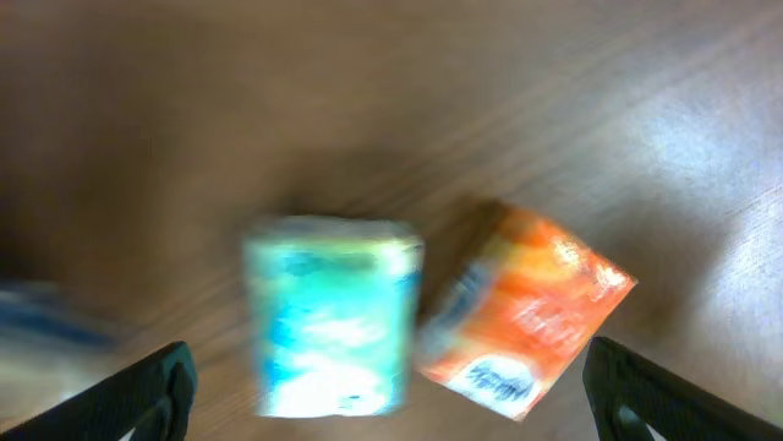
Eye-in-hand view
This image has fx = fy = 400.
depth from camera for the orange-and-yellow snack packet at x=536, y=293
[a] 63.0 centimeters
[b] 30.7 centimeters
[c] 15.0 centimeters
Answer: c
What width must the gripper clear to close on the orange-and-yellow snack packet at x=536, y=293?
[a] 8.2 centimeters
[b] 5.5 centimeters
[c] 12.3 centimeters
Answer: b
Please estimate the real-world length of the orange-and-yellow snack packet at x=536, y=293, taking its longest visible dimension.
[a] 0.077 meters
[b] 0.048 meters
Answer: a
